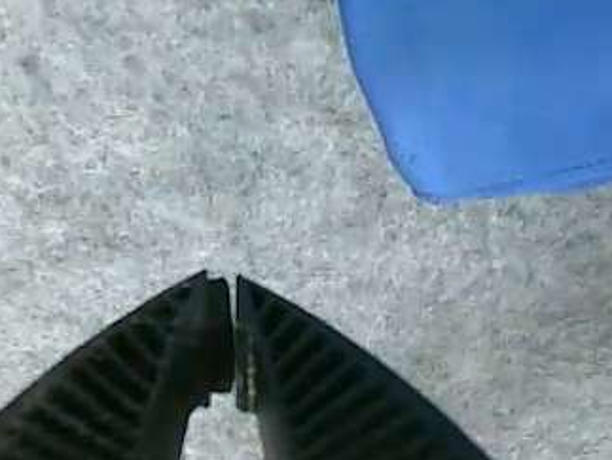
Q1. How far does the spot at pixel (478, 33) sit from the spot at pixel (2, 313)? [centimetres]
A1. approximately 15.3 cm

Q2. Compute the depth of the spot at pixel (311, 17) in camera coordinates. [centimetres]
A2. approximately 18.0 cm

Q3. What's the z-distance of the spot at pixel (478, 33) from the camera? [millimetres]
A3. approximately 142 mm

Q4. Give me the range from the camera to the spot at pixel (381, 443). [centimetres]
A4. approximately 9.9 cm

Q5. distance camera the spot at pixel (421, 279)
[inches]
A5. approximately 8.6 in

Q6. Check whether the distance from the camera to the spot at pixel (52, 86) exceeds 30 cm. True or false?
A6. false

